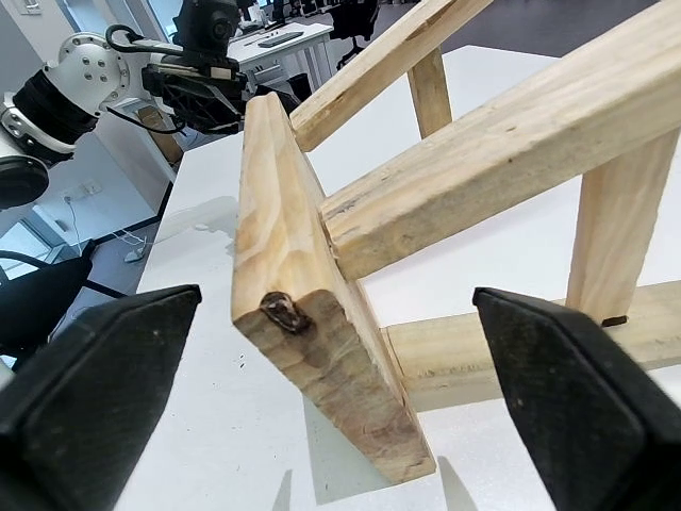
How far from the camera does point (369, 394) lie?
0.098 meters

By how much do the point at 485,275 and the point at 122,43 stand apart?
0.380 m

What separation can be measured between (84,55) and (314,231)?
35.8cm

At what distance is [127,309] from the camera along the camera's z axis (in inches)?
2.73

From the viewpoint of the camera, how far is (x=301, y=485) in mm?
168

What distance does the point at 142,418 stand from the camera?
0.072 metres

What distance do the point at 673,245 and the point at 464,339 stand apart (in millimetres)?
161

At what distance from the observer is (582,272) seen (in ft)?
0.459

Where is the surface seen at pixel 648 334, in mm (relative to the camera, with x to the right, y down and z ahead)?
(152, 30, 157)

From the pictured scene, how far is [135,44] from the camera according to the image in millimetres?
295

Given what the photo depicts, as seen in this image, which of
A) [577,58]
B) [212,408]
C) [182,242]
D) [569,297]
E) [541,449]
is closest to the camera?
[541,449]

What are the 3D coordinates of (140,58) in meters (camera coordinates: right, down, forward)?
(-0.185, -0.202, 0.300)

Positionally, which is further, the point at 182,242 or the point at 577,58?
the point at 182,242

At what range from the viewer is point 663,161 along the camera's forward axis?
0.342ft

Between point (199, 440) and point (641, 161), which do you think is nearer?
point (641, 161)

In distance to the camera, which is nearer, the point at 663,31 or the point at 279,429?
the point at 663,31

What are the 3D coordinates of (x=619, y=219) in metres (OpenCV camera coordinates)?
(0.105, -0.020, 0.121)

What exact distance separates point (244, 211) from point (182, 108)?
0.838ft

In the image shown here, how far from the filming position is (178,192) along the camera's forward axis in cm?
54.6

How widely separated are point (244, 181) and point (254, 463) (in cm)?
15.4

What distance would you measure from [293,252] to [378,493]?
139 millimetres

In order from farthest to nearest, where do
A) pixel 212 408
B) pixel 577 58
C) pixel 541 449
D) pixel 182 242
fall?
pixel 182 242 → pixel 212 408 → pixel 577 58 → pixel 541 449

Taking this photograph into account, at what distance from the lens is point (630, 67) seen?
3.27 inches
